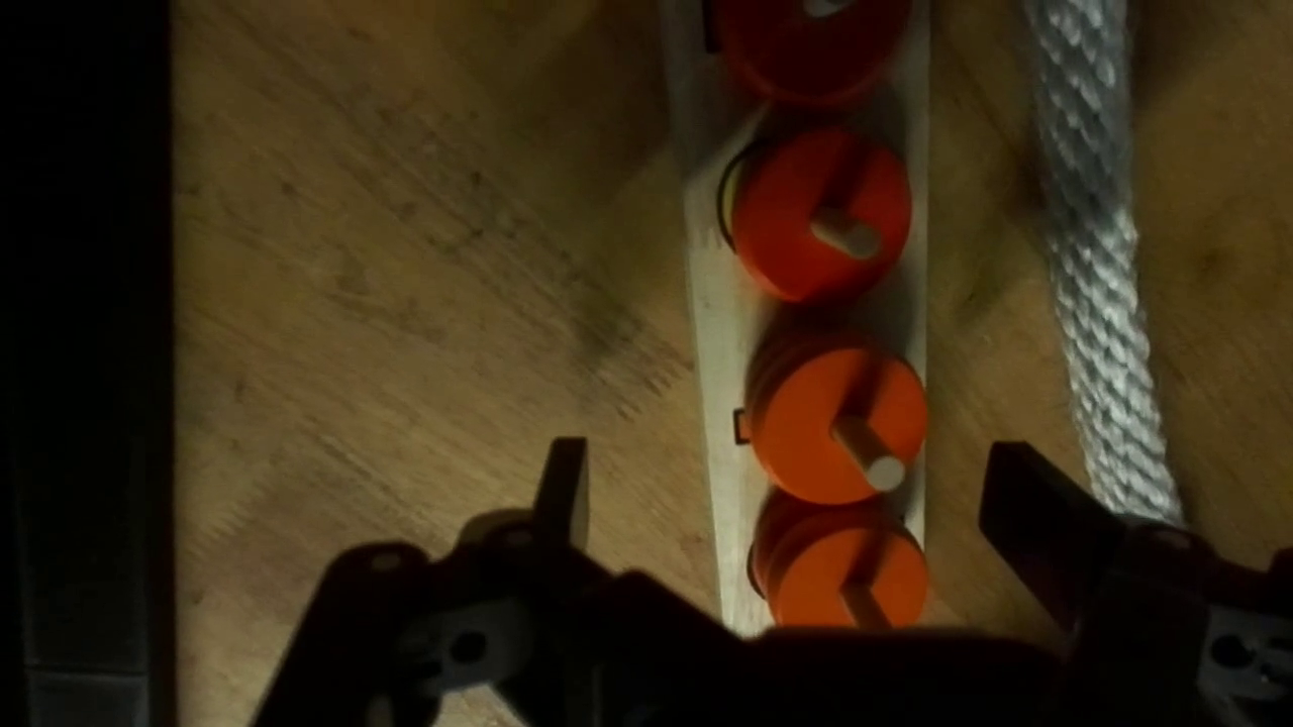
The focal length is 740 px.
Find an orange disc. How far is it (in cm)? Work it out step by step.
Pixel: (832, 175)
Endpoints: (732, 227), (910, 202)
Apparent size = sqrt((910 - 732)^2 + (227 - 202)^2) = 180 px
Actual size: about 3.6 cm
Depth = focal length * actual size / apparent size = 740 * 3.6 / 180 = 14.8 cm
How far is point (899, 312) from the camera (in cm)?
16.4
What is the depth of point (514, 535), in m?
0.114
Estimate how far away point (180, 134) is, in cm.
15.1
